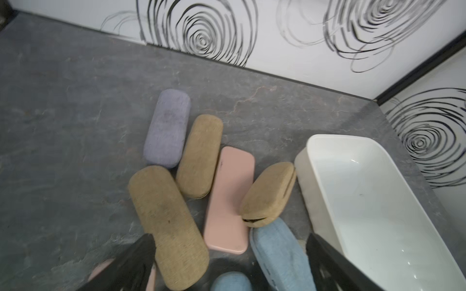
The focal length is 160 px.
**Question:** Am I, at my fingertips, closer than 0.088 m to the pink case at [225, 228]? Return a boolean.
**Answer:** false

